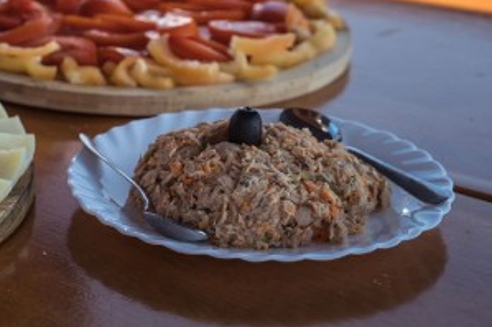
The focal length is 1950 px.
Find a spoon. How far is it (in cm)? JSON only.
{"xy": [384, 168], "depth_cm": 116.6}
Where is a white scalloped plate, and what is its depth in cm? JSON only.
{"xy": [357, 135], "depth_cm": 121.6}
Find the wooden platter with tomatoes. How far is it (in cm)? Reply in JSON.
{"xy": [130, 35], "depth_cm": 138.4}
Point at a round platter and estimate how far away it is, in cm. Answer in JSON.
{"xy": [134, 96], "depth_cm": 130.4}
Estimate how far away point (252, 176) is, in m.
1.099
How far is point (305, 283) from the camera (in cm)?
109.1
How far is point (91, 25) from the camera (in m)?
1.409
